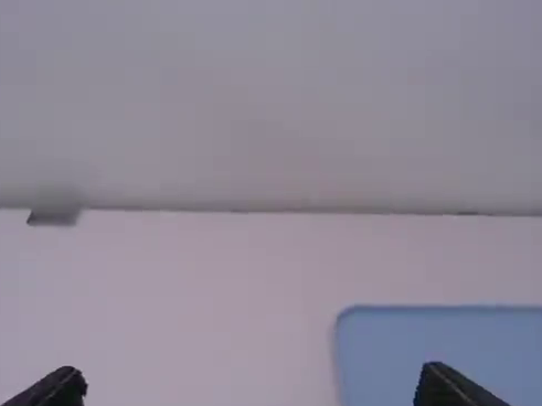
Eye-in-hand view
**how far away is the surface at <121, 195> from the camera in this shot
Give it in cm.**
59.5 cm.

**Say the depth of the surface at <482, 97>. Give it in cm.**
52.8 cm.

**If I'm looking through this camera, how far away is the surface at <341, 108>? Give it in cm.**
52.5 cm.

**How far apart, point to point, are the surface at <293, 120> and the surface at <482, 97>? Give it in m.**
0.224 m.

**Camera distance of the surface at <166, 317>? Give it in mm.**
464 mm.

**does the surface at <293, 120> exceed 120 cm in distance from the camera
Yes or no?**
No.

